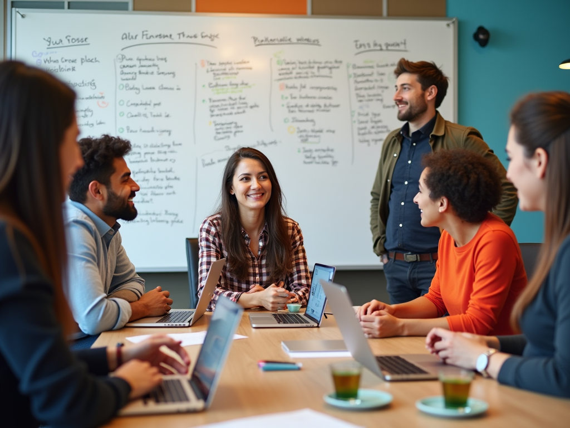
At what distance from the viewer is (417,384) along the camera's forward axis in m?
1.21

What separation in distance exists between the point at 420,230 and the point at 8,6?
303 centimetres

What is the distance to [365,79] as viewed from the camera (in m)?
3.83

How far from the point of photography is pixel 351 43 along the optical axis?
383cm

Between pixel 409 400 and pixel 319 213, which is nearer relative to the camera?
pixel 409 400

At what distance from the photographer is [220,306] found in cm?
118

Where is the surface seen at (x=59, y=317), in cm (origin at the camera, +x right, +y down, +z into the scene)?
(-41, 19, 100)

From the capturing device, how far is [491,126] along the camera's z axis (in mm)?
3963

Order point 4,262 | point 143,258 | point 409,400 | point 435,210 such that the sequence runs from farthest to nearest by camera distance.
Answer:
1. point 143,258
2. point 435,210
3. point 409,400
4. point 4,262

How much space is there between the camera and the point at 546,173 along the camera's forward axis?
4.04 ft

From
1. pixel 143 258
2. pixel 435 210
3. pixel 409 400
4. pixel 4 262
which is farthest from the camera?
pixel 143 258

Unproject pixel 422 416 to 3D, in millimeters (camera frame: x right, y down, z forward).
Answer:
(251, 369, 1000)

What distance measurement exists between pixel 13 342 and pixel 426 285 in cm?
243

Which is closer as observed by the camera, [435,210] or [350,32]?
[435,210]

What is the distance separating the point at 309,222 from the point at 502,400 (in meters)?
2.73

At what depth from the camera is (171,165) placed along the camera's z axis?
372cm

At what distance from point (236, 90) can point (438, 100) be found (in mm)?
1357

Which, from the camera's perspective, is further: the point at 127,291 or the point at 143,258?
the point at 143,258

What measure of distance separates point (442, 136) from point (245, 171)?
3.81ft

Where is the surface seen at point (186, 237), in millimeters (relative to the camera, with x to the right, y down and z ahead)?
(-665, 156, 3715)

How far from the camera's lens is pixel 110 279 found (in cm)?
216

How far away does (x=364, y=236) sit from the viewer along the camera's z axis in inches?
150

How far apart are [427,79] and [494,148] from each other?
1.12 metres
